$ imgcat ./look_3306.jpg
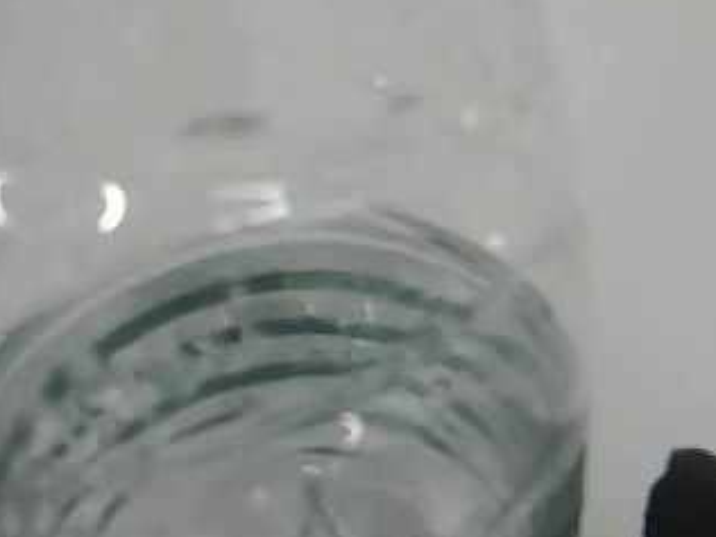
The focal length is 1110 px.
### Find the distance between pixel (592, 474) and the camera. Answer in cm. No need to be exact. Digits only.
20

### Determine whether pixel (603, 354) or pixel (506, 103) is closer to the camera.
pixel (603, 354)

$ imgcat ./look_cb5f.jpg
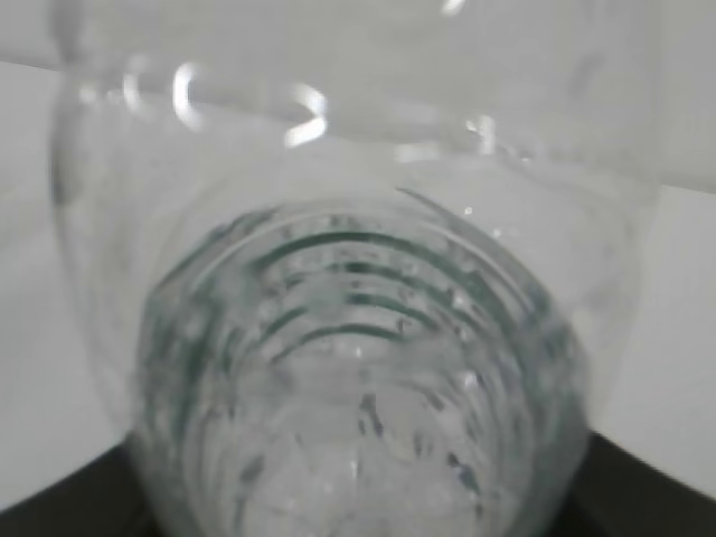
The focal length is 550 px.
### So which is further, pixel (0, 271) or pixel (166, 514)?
pixel (0, 271)

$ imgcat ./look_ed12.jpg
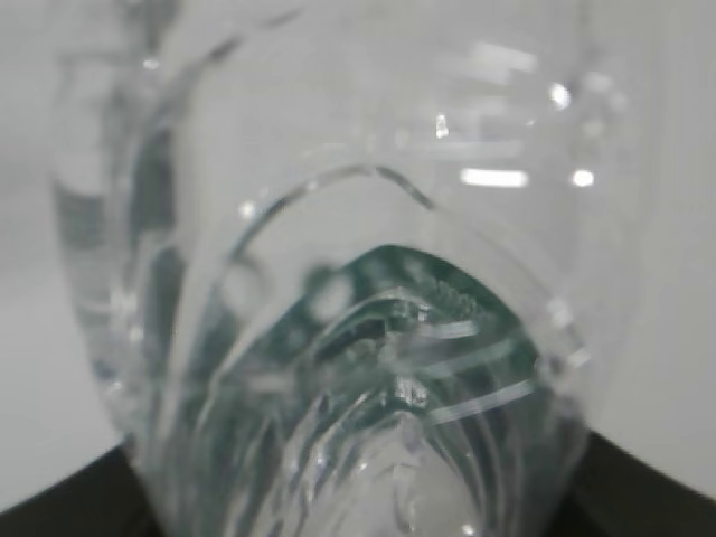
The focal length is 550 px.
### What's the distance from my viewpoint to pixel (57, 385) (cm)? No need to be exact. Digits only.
32

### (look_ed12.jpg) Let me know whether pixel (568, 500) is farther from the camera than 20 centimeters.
no

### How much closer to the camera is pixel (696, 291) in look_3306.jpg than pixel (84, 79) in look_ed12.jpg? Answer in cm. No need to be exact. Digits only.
5

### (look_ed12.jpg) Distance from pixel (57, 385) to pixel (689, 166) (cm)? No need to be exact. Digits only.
44

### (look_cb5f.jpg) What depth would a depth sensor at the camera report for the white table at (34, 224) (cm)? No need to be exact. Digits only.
39

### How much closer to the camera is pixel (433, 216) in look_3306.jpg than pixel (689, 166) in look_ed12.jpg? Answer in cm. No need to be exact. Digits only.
13

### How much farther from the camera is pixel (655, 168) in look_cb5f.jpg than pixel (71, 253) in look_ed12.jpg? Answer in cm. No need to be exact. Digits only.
12

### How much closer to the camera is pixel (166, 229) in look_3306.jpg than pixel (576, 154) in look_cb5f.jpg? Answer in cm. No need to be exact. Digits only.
15

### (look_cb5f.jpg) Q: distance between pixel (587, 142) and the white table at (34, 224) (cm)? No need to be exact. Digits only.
41

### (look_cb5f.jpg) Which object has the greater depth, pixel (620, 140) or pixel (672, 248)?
pixel (620, 140)

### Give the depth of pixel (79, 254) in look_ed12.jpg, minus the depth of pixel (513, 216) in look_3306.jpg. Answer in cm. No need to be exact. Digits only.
4

